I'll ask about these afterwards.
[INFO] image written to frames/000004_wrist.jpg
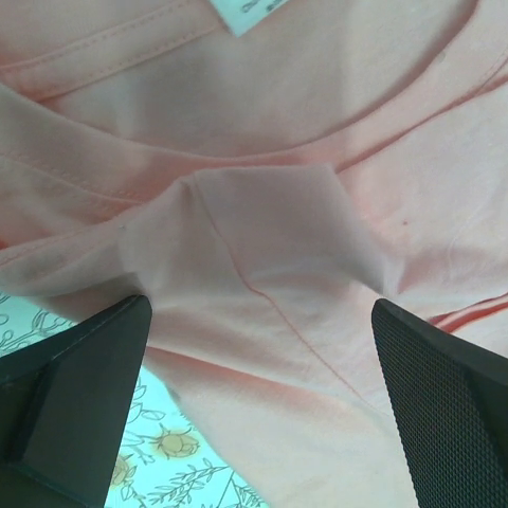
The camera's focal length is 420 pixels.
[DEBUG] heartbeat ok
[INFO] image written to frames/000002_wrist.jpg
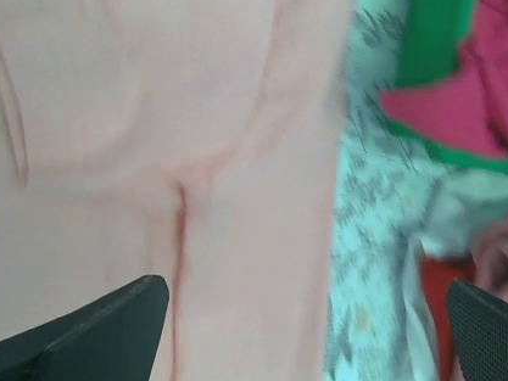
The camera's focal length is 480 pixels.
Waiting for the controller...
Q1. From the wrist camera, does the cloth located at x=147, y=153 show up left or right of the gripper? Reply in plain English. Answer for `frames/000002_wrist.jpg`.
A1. I'm going with left.

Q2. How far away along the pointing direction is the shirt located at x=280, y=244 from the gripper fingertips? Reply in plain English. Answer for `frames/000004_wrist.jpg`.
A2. The shirt located at x=280, y=244 is 0.5 inches ahead.

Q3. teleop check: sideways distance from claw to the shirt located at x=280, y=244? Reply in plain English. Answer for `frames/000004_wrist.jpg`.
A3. Something like 0.3 inches to the right.

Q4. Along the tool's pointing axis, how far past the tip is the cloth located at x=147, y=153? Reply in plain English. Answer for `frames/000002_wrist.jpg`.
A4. Around 4.3 inches forward.

